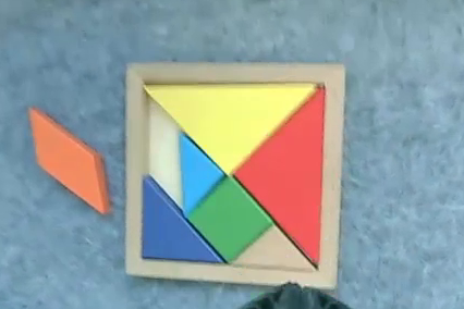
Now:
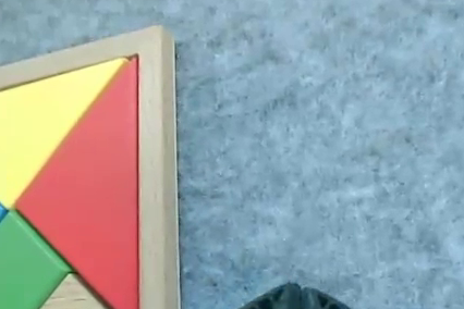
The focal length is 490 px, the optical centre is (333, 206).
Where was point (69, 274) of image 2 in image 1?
[274, 225]
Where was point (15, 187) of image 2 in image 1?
[233, 161]
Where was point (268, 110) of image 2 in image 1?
[408, 140]
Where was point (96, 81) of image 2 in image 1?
[294, 97]
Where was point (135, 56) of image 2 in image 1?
[322, 84]
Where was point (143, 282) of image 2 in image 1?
[323, 238]
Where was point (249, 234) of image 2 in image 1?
[387, 218]
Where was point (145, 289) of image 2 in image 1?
[324, 243]
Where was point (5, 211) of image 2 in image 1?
[226, 176]
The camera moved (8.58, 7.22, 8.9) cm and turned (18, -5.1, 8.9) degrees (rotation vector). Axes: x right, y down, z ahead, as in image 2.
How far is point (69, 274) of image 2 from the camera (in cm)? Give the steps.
In image 1: (274, 225)
Lens distortion: small
Without the rotation = (274, 225) rotated by (-18, 5.1, -8.9) degrees = (332, 392)
Disparity in x = 332 − 69 = 263 px
Pixels from centre = 332 − 333 = -1 px
Depth = (focal length × move right − pixels from centre × move ahead) / disparity = (490 × 8.58 − (-1) × 8.9) / 263 = (4204.2 − (-8.9)) / 263 = 4213.1 / 263 = 16.0 cm
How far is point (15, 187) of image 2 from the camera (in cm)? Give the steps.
In image 1: (233, 161)
Lens distortion: small
Without the rotation = (233, 161) rotated by (-18, 5.1, -8.9) degrees = (282, 329)
Disparity in x = 282 − 15 = 267 px
Pixels from centre = 282 − 333 = -51 px
Depth = (focal length × move right − pixels from centre × move ahead) / disparity = (490 × 8.58 − (-51) × 8.9) / 267 = (4204.2 − (-453.9)) / 267 = 4658.1 / 267 = 17.4 cm
